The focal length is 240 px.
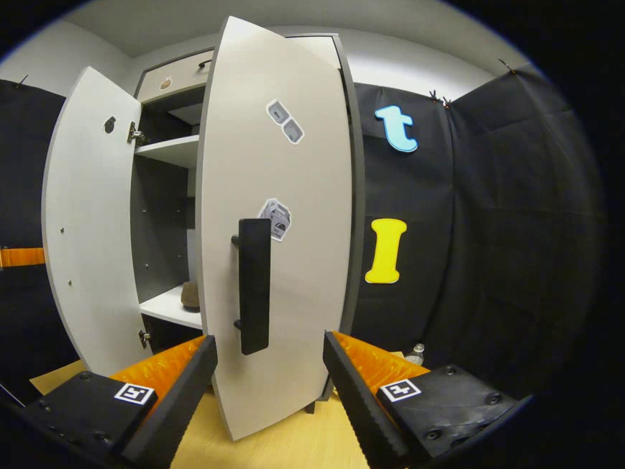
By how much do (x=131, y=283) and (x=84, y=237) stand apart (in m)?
0.187

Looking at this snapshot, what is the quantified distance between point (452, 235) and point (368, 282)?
46.5cm

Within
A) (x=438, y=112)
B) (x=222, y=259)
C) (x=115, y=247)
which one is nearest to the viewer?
(x=222, y=259)

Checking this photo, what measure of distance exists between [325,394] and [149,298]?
55.2cm

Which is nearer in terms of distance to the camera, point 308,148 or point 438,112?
point 308,148

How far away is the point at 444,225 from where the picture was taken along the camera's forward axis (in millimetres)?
925

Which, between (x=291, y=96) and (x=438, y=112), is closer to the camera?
(x=291, y=96)

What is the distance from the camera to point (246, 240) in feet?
0.598

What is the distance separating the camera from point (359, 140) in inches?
14.42

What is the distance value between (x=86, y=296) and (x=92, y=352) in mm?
150

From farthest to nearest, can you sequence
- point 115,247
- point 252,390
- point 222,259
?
point 115,247 → point 252,390 → point 222,259

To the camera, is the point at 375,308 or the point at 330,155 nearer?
the point at 330,155

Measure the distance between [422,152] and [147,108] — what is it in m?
1.063

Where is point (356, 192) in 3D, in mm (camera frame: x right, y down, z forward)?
(75, -79, 374)

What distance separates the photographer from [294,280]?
11.23 inches

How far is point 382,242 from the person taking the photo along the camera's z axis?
3.163ft

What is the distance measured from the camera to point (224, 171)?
191 millimetres

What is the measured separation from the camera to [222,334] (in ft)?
0.664

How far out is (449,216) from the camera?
3.010 feet

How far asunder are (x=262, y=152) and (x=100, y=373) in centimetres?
60.8

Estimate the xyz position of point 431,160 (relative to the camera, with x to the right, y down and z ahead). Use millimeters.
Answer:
(567, -376, 904)

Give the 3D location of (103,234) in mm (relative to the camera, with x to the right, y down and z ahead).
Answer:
(-423, 0, 326)

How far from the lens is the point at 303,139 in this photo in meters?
0.276
